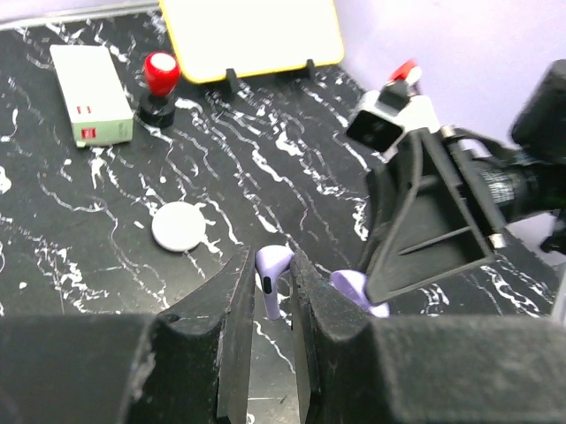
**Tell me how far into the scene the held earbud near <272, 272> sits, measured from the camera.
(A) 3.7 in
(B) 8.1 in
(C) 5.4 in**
(C) 5.4 in

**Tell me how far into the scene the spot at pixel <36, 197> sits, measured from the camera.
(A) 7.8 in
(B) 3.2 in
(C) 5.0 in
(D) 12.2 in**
(D) 12.2 in

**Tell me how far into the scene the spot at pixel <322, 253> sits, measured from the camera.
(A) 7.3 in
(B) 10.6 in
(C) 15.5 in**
(C) 15.5 in

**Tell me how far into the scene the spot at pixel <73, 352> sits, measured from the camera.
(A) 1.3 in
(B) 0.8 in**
(A) 1.3 in

